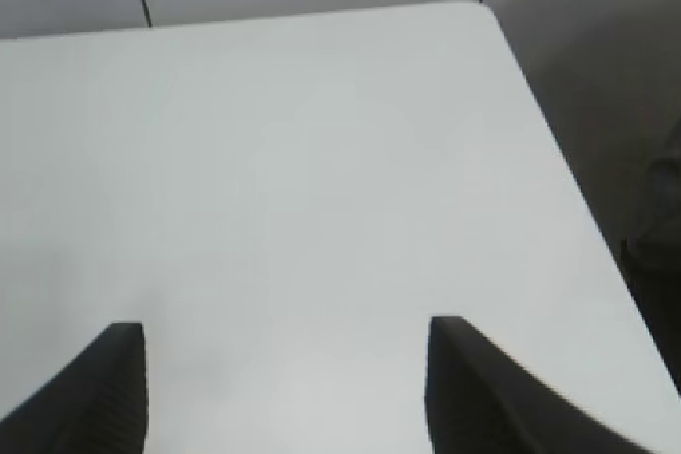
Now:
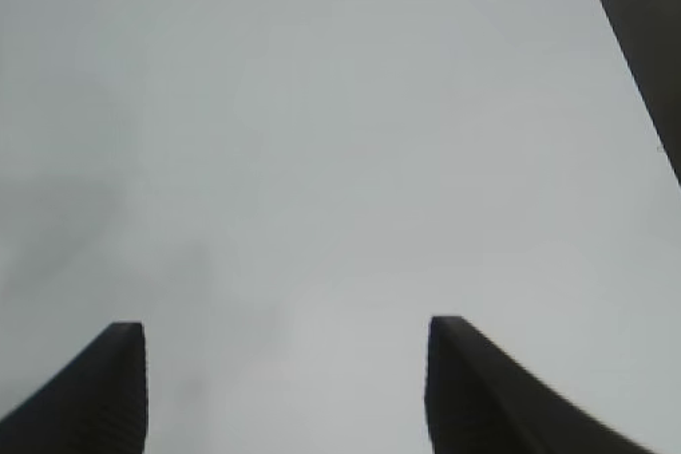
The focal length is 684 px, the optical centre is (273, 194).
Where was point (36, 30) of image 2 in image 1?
[22, 127]
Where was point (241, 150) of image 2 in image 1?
[215, 233]
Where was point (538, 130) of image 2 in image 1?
[477, 206]
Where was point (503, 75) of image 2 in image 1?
[445, 158]
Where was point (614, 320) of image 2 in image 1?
[550, 376]
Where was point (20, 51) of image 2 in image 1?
[7, 147]
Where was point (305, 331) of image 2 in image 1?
[280, 398]
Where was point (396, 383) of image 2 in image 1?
[363, 442]
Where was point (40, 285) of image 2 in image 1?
[35, 368]
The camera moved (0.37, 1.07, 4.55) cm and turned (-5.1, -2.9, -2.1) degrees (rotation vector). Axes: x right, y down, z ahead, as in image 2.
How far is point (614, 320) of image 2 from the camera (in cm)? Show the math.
In image 1: (550, 376)
Lens distortion: small
Without the rotation = (550, 376) rotated by (5.1, 2.9, 2.1) degrees = (579, 326)
Parallax in x = 579 − 614 = -35 px
Pixels from centre = 579 − 273 = 306 px
Depth = (focal length × move right − pixels from centre × move ahead) ÷ parallax = (684 × 0.37 − 306 × 4.55) ÷ (-35) = (253.08 − 1392.3) ÷ (-35) = -1139.22 ÷ (-35) = 32.5 cm
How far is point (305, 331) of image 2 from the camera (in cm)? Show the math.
In image 1: (280, 398)
Lens distortion: small
Without the rotation = (280, 398) rotated by (5.1, 2.9, 2.1) degrees = (308, 334)
Parallax in x = 308 − 305 = 3 px, too small to triangulate
Depth ≈ 33.5 cm
